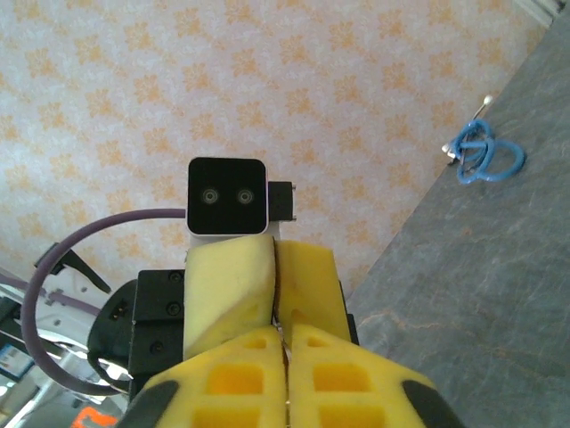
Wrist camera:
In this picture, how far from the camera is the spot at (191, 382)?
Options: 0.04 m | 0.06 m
0.06 m
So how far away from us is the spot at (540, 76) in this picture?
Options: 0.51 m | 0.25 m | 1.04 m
0.51 m
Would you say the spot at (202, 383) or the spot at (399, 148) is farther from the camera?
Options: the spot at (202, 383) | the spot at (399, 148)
the spot at (399, 148)
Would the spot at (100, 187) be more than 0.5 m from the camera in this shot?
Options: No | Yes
Yes
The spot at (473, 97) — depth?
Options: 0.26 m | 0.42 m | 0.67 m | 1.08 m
0.67 m
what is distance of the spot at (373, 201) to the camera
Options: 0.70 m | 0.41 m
0.70 m
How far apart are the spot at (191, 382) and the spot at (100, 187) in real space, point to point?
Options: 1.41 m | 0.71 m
0.71 m
